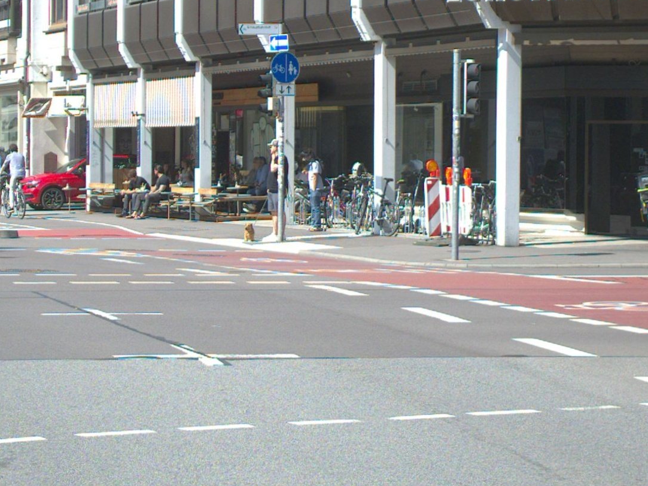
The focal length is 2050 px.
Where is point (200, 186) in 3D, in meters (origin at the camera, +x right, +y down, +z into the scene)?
(-2.95, -1.34, 48.83)

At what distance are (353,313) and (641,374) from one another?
4.79 metres

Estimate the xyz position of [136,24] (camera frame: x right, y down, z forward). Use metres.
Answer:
(-4.69, -5.45, 51.22)

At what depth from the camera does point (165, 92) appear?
5137cm

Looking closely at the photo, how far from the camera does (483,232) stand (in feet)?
118

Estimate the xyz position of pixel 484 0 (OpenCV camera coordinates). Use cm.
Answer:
(276, -415, 3554)

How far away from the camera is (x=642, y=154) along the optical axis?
38.4 metres

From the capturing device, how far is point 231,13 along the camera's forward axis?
45.6 meters

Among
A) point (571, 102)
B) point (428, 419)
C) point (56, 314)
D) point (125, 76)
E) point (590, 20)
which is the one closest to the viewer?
point (428, 419)

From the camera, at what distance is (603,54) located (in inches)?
1503

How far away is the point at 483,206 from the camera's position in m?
35.5

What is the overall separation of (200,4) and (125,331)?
3083 centimetres

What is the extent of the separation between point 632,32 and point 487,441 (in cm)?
2352

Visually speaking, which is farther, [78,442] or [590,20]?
[590,20]

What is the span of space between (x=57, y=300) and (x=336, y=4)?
835 inches

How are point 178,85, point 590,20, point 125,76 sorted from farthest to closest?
point 125,76, point 178,85, point 590,20

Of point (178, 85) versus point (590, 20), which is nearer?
point (590, 20)

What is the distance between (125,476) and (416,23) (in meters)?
28.7

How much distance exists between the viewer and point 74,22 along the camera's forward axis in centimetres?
5715

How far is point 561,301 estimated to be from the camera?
21883 millimetres

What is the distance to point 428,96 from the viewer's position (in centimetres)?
4378

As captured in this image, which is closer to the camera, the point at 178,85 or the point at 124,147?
the point at 178,85

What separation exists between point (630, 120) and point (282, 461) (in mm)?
28383
